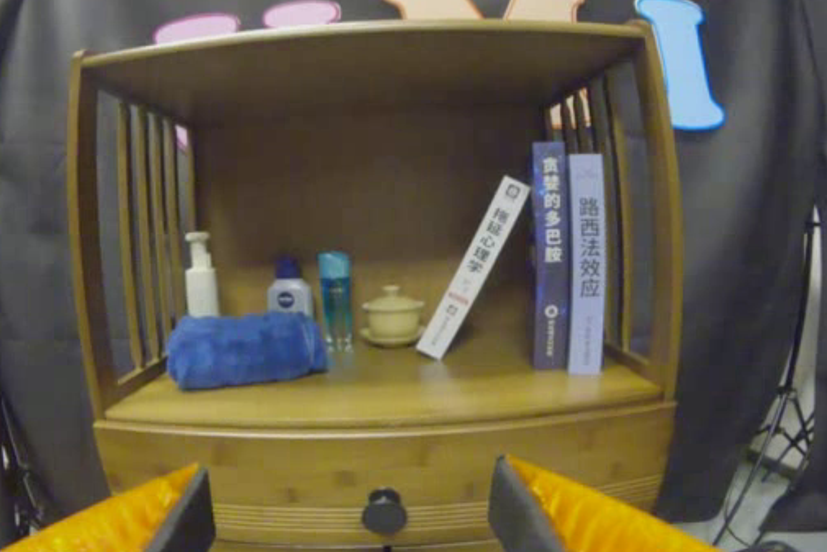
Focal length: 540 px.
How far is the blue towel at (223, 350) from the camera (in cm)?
59.2
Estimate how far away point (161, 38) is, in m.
0.78
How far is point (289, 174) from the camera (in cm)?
78.2
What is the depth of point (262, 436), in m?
0.43
